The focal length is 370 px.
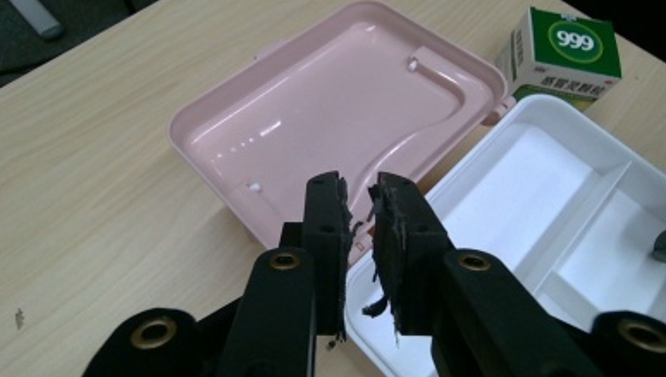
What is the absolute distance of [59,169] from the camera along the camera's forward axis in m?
0.344

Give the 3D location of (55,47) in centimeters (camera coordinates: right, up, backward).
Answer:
(-87.4, 44.5, -115.0)

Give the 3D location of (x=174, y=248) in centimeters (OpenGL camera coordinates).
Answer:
(-13.9, -5.3, -32.5)

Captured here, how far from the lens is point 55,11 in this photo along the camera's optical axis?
1200mm

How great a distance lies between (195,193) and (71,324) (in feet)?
0.466

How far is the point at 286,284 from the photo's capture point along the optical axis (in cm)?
6.5

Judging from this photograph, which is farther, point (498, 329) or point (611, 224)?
point (611, 224)

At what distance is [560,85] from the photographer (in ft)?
1.228

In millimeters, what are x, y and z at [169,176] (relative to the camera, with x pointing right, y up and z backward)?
(-156, 11, -352)

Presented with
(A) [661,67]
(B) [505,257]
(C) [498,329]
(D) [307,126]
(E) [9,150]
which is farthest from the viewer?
(A) [661,67]

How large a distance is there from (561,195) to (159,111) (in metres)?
0.369

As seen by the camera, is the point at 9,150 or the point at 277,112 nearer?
the point at 277,112

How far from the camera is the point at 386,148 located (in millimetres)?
273

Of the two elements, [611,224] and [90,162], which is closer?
[611,224]

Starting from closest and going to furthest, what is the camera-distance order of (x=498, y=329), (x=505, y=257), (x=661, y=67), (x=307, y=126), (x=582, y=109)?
(x=498, y=329) < (x=505, y=257) < (x=307, y=126) < (x=582, y=109) < (x=661, y=67)

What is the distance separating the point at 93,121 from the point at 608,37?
1.721 feet

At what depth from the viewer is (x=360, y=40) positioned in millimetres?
326

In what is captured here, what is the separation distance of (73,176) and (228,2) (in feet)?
0.879

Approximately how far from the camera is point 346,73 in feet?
1.017

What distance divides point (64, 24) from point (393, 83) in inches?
53.13

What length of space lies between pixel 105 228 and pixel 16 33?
1.267 m

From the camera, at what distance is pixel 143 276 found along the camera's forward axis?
31.3 cm

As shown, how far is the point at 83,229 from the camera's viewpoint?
32.4cm
